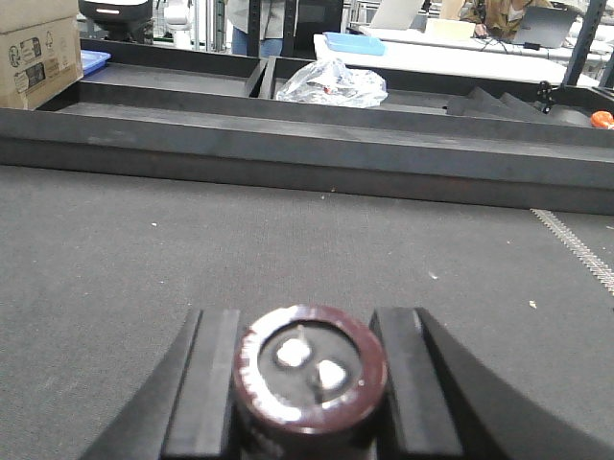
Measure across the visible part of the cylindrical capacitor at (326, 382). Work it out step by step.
Real size ≈ 2.7 cm
Opposite edges: (234, 382), (385, 382)
Size in pixels = 385 − 234 = 151 px
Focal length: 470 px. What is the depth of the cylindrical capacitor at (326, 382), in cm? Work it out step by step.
Depth = focal length × real size / size in pixels = 470 × 2.7 / 151 = 8.4 cm
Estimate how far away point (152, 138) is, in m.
0.644
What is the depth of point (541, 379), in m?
0.415
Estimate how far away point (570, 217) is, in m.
0.717
